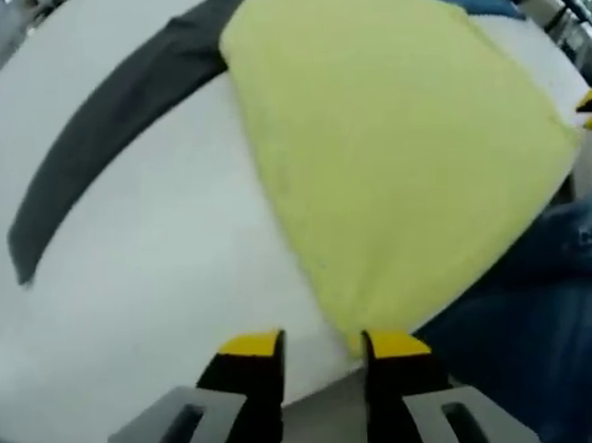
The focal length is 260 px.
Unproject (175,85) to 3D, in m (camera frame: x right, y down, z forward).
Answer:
(-0.111, -0.120, 0.192)

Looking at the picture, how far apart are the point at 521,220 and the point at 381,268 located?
0.453 feet

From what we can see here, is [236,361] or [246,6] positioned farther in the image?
[246,6]

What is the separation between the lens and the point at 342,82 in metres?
0.184

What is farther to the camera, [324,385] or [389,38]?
[389,38]

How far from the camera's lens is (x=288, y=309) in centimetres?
14.8

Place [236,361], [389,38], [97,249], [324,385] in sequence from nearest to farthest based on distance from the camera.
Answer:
[236,361] → [324,385] → [97,249] → [389,38]

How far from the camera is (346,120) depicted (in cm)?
17.4

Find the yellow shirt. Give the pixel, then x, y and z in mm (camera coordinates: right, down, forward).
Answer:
(397, 141), at (72, -58, 171)

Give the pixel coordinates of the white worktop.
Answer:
[163,276]

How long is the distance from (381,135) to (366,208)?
0.056 meters

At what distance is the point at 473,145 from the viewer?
17.2cm

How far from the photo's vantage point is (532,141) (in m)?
0.175

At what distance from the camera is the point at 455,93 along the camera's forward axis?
0.184 m

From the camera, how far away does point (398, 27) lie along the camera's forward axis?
8.21 inches

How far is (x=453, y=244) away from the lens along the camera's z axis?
6.10 inches

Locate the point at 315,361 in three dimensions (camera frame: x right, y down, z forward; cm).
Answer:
(1.0, 8.4, 14.0)

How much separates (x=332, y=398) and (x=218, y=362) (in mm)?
95

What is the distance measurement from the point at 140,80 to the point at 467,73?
1.076 feet
